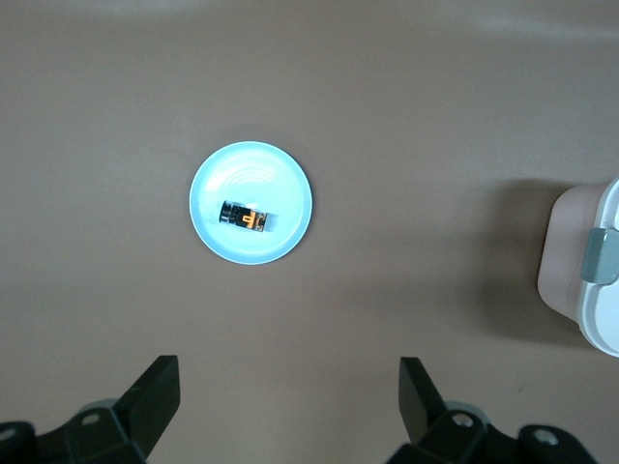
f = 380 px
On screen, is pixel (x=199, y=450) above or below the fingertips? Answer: below
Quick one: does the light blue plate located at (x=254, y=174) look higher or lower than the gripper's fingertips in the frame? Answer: higher
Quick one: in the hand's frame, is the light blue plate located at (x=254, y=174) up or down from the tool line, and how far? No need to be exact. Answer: 12 centimeters up
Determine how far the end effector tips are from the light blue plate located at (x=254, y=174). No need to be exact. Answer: 44 centimeters
